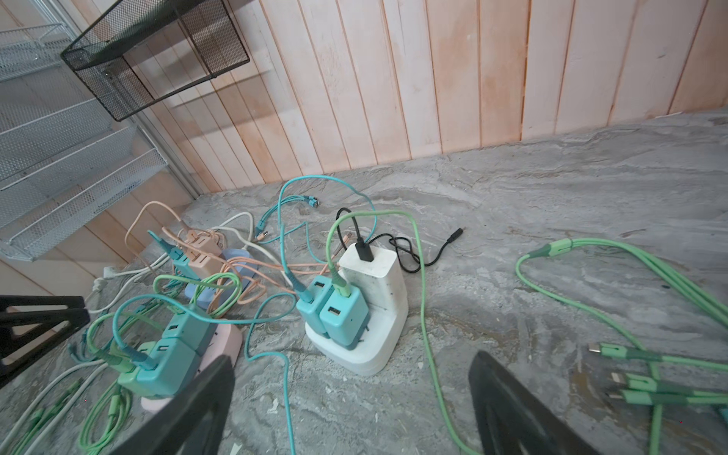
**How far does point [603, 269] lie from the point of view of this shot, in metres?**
Somewhere near 0.248 metres.

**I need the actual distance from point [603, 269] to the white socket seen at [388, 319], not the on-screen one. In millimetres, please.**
Straight line: 214 millimetres.

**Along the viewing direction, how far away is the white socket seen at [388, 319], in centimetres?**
It's about 25.4 centimetres away.

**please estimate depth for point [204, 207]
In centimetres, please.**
Point [204, 207] sits about 72.6 centimetres away.

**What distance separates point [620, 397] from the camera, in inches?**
It's 7.2 inches away.

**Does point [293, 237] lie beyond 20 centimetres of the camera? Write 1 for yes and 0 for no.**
1

